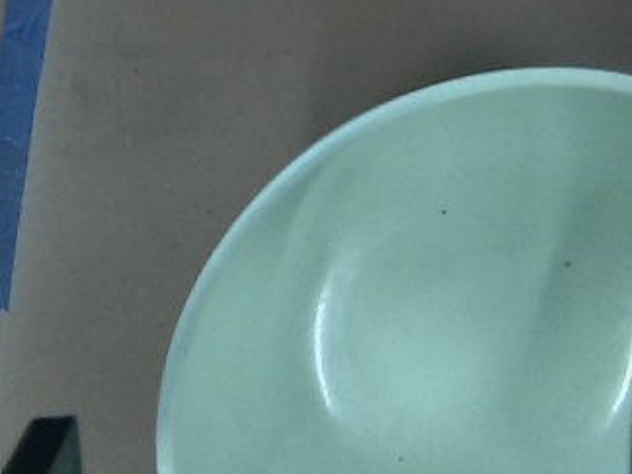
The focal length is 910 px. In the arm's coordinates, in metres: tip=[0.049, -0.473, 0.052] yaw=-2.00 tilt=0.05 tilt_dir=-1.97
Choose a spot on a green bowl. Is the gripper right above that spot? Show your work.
Green bowl: at (428, 330)
Spot straight below the gripper: (322, 328)
Error right in the image ≈ 0.025 m
Error up in the image ≈ -0.003 m
Image right, in the arm's axes = (cos(yaw), sin(yaw)) = (cos(-2.00), sin(-2.00)) = (-0.416, -0.909)
Image up, in the arm's axes = (-sin(yaw), cos(yaw)) = (0.909, -0.416)
Move = error right · image right + error up · image up = 0.025 · (-0.416, -0.909) + (-0.003) · (0.909, -0.416) = (-0.013, -0.021) m
Target = tip + move = (0.049, -0.473) + (-0.013, -0.021) = (0.036, -0.494) m
Distance to move = √((-0.013)² + (-0.021)²) = 0.025 m
Lined up (within 0.02 m)? 0.025 ≥ 0.02, so no
